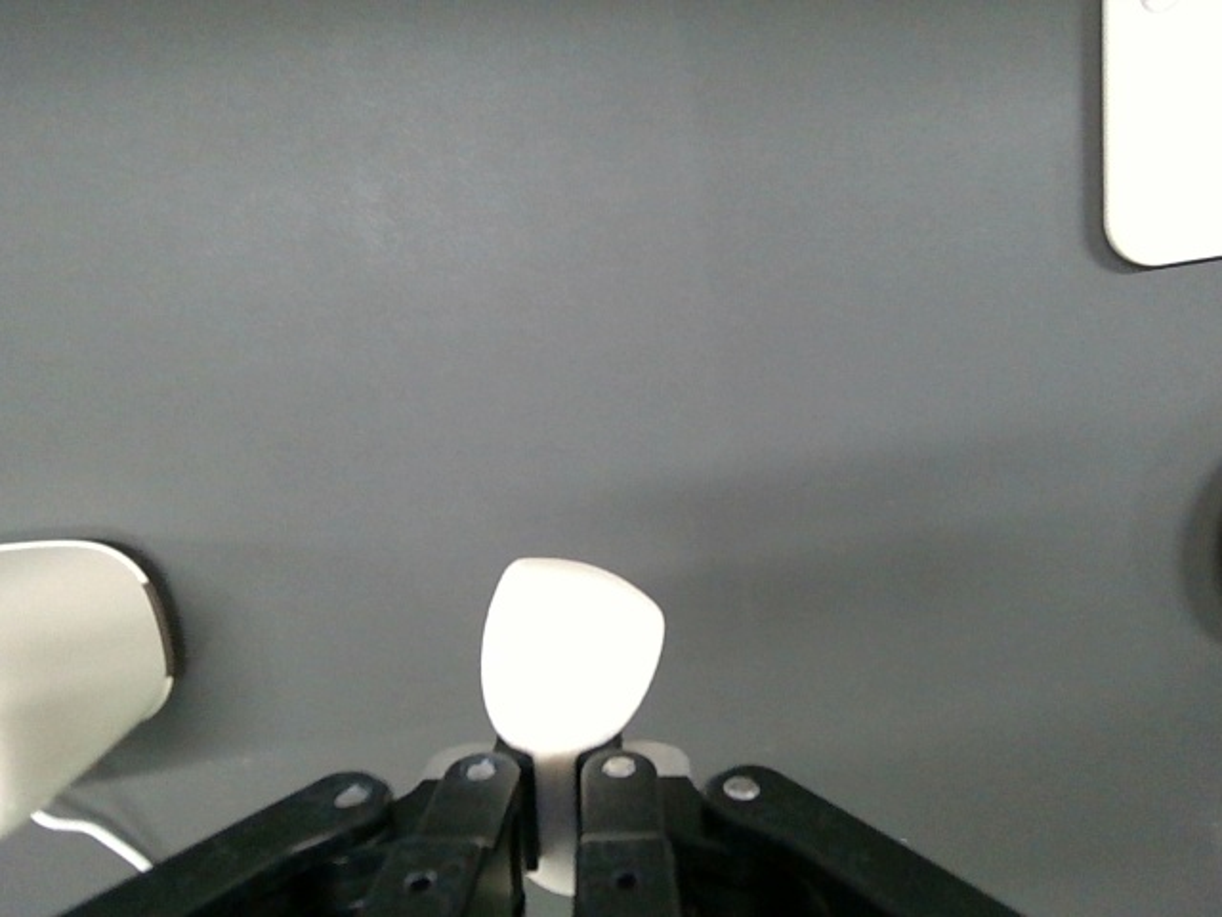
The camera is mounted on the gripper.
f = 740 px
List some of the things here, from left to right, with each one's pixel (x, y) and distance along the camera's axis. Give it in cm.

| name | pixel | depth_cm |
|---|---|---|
| white curved object | [86, 654] | 43.0 |
| white cable | [119, 847] | 54.0 |
| white rectangular object | [1161, 58] | 47.5 |

